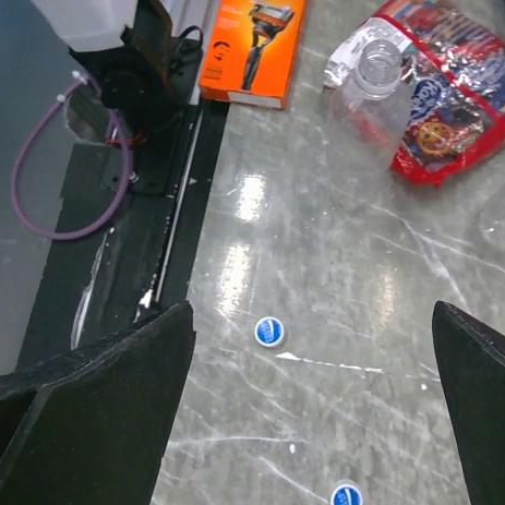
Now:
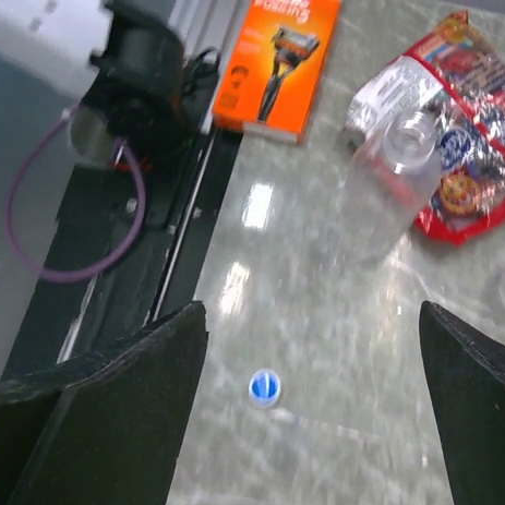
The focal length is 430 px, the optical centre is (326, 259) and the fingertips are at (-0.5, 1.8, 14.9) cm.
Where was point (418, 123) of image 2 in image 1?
[382, 51]
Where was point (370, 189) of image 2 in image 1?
[348, 135]
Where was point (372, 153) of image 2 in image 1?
[345, 92]
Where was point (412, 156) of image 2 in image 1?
[380, 84]
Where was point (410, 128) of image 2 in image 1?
[376, 56]
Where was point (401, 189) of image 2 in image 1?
[375, 126]
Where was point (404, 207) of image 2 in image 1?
[381, 148]
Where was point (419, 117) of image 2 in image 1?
[383, 46]
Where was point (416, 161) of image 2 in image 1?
[384, 89]
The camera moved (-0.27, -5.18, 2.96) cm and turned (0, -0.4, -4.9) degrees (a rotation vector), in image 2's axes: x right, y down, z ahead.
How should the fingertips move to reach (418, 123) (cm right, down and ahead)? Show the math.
Same point in image 1: (382, 51)
Lens distortion: small
Corrected for the turn = (382, 51) rotated by (0, 0.4, 4.9) degrees = (403, 56)
Shift in y = 56 - 123 = -67 px
Pixels from centre = 56 - 259 = -203 px
Depth = (focal length * move down - pixels from centre * move ahead) / shift = (430 * (-5.18) - (-203) * 2.96) / (-67) = (-2227.4 - (-600.88)) / (-67) = -1626.52 / (-67) = 24.3 cm
Right of the camera = (x - centre x) * depth / focal length = (418 - 326) * 24.3 / 430 = 5.2 cm
Down from the camera = (y - centre y) * depth / focal length = (123 - 259) * 24.3 / 430 = -7.7 cm
From the fingertips = (right, down, depth) - fingertips = (5.2, -7.7, 24.3) - (-0.5, 1.8, 14.9) = (5.7, -9.5, 9.4) cm
Between the fingers? no
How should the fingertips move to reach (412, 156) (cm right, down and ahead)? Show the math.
Same point in image 1: (380, 84)
Lens distortion: small
Corrected for the turn = (380, 84) rotated by (0, 0.4, 4.9) degrees = (398, 89)
Shift in y = 89 - 156 = -67 px
Pixels from centre = 89 - 259 = -170 px
Depth = (focal length * move down - pixels from centre * move ahead) / shift = (430 * (-5.18) - (-170) * 2.96) / (-67) = (-2227.4 - (-503.2)) / (-67) = -1724.2 / (-67) = 25.7 cm
Right of the camera = (x - centre x) * depth / focal length = (412 - 326) * 25.7 / 430 = 5.1 cm
Down from the camera = (y - centre y) * depth / focal length = (156 - 259) * 25.7 / 430 = -6.2 cm
From the fingertips = (right, down, depth) - fingertips = (5.1, -6.2, 25.7) - (-0.5, 1.8, 14.9) = (5.6, -8.0, 10.8) cm
Between the fingers? no
